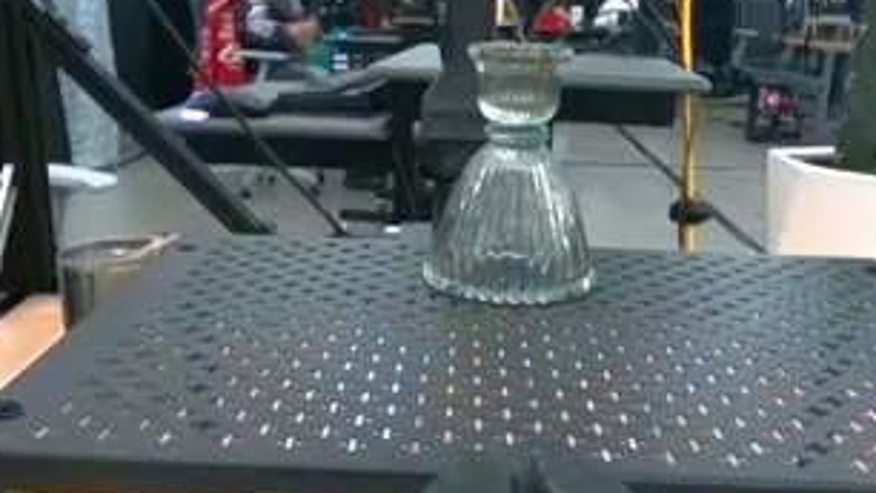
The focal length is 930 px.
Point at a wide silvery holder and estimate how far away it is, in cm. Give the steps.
Location: (511, 253)
Edges: (507, 301), (523, 43)
Span in pixels = sqrt((523 - 507)^2 + (301 - 43)^2) = 258 px
True span ≈ 9.6 cm
Depth = focal length * true span / span in pixels = 930 * 9.6 / 258 = 34.6 cm
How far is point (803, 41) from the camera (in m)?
4.941
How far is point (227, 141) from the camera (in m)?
1.287
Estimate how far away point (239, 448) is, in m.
0.235
